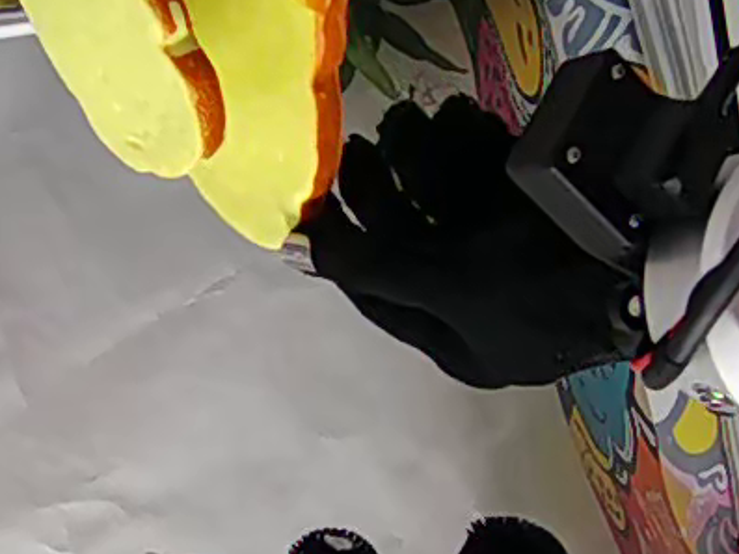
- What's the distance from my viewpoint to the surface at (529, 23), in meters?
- 1.323 meters
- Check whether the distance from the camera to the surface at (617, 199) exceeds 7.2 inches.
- Yes
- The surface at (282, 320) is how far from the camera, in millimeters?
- 1009 millimeters
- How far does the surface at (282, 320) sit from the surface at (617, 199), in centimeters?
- 75.9 centimeters
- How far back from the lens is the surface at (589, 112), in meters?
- 0.263 meters
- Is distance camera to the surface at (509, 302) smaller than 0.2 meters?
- No
